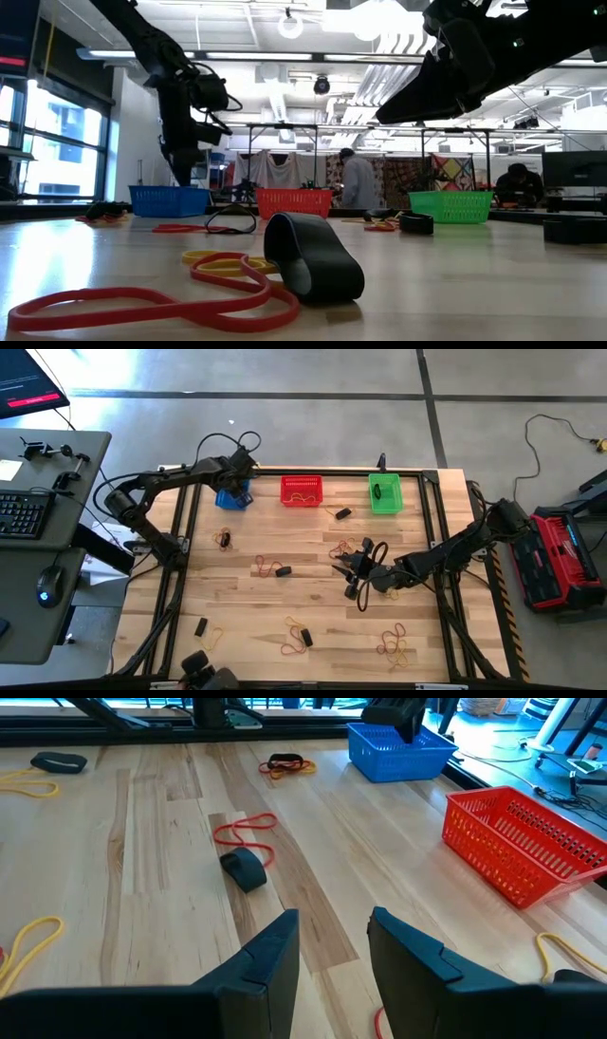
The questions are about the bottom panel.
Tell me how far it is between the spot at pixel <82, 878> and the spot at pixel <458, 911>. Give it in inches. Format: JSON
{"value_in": 13.9}

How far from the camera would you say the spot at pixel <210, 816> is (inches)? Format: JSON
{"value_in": 14.5}

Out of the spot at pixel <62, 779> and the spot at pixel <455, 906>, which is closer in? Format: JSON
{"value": "spot at pixel <455, 906>"}

